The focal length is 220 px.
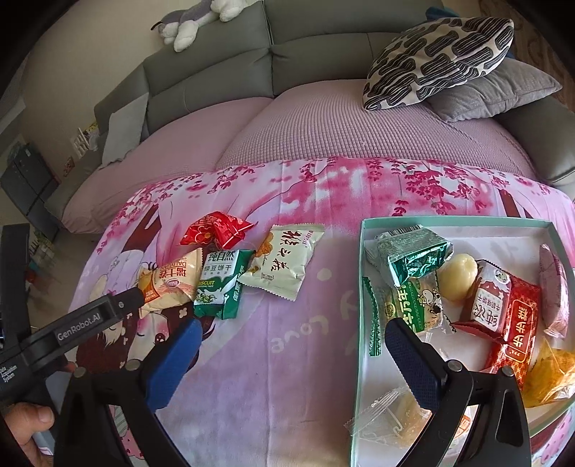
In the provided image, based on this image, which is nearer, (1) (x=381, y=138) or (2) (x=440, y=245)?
(2) (x=440, y=245)

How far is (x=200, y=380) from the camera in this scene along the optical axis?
7.17 inches

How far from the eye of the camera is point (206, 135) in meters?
0.576

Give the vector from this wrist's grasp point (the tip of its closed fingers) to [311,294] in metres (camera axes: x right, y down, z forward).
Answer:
(0.018, 0.002, 0.079)

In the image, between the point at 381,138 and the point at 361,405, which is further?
the point at 381,138

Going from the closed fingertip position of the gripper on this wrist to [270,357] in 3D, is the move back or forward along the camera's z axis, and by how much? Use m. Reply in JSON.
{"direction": "forward", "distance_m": 0.054}

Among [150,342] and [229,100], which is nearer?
[150,342]

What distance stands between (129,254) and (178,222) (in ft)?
0.348

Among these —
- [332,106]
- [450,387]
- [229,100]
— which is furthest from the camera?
[229,100]

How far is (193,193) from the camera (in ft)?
1.174

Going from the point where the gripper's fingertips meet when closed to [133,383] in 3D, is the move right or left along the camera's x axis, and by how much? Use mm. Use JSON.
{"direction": "left", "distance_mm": 56}

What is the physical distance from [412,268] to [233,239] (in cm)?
17.9

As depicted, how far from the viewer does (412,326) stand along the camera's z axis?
14.7cm

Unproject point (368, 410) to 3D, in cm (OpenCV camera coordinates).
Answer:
(4.9, 10.1, 10.9)

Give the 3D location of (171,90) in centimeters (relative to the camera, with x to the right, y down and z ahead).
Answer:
(-62.0, -84.2, 77.8)

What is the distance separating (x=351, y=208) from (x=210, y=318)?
0.667 feet

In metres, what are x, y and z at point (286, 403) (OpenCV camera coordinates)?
(-0.004, 0.127, 0.156)

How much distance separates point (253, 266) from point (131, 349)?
210 mm

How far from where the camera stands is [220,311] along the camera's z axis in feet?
0.669

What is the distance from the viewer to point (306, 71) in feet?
2.058

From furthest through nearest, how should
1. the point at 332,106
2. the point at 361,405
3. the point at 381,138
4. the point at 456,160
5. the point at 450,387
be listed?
1. the point at 332,106
2. the point at 381,138
3. the point at 456,160
4. the point at 361,405
5. the point at 450,387

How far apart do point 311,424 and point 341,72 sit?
0.938 m

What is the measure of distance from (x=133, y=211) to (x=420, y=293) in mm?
522

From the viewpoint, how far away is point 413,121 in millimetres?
323

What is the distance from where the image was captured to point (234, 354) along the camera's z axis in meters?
0.192

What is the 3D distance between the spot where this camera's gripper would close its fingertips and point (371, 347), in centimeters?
7.6

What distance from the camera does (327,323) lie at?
18.9 centimetres
